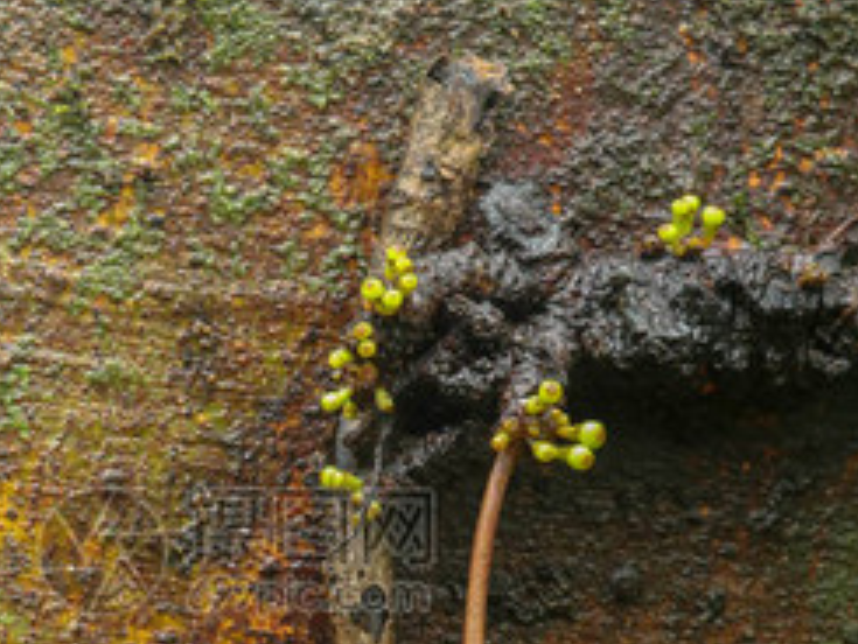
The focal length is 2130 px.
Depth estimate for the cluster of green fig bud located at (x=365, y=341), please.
about 0.403 metres
